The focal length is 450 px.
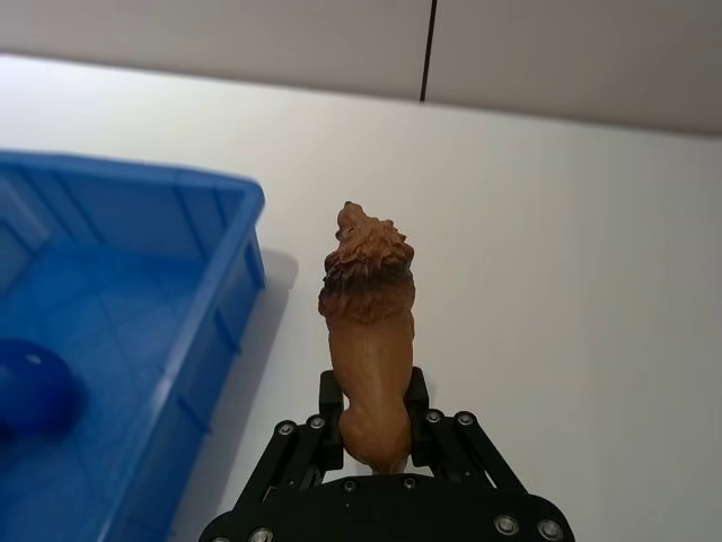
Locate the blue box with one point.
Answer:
[230,293]

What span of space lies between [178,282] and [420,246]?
0.538 ft

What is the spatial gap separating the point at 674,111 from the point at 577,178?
0.412 feet

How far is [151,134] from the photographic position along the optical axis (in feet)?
1.291

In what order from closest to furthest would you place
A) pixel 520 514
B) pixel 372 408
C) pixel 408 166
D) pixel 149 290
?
pixel 520 514 → pixel 372 408 → pixel 149 290 → pixel 408 166

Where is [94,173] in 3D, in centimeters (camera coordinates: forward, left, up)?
(25.4, 15.2, 5.6)

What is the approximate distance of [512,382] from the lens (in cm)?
25.1

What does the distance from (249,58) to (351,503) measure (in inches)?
17.06

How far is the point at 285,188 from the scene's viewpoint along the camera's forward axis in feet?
1.151

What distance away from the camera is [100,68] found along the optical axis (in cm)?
45.3

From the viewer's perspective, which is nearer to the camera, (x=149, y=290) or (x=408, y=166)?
(x=149, y=290)

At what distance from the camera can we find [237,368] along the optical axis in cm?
25.5

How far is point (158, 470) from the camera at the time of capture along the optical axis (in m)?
0.183

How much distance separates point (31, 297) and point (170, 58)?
28.9cm

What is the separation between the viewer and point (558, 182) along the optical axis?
0.353m

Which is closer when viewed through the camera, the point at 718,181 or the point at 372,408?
the point at 372,408

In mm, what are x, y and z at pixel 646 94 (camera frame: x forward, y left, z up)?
(382, -250, 154)

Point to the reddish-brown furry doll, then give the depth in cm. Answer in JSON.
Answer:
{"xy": [370, 328], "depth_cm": 15.0}

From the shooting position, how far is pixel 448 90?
41.8 centimetres
